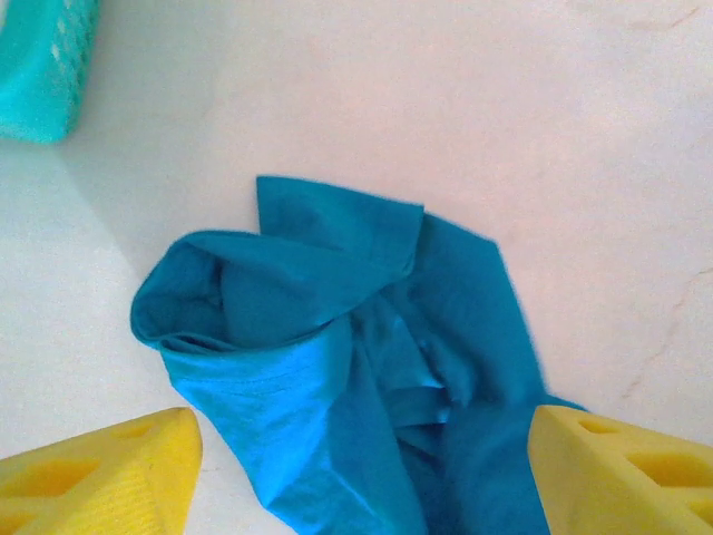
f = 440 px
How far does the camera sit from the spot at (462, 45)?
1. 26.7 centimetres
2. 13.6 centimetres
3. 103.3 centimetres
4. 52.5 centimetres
1
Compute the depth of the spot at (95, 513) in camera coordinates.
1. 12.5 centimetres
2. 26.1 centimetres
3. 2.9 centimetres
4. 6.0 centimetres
4
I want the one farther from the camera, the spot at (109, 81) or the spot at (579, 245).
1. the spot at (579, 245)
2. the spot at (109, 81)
1
